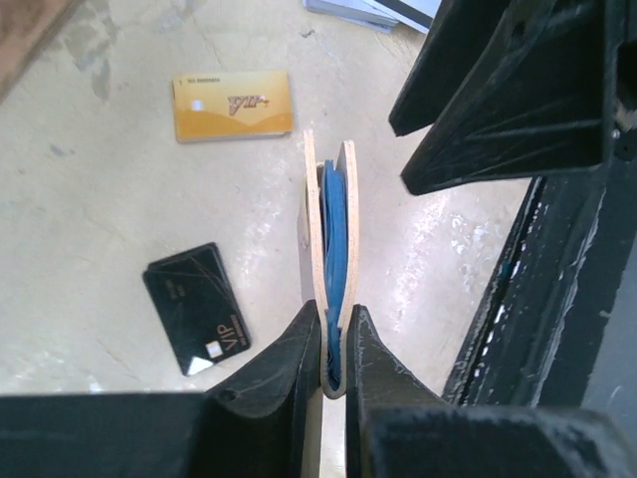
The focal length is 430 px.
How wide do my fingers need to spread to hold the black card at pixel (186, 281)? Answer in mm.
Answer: 55 millimeters
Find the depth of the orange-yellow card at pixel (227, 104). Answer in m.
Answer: 0.351 meters
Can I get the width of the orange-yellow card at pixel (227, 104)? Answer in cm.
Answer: 5.4 centimeters
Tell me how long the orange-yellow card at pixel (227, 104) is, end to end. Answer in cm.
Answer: 9.3 centimeters
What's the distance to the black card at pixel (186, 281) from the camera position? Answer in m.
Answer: 0.327 meters
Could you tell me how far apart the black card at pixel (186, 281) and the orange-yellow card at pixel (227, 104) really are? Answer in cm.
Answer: 14.8 centimeters
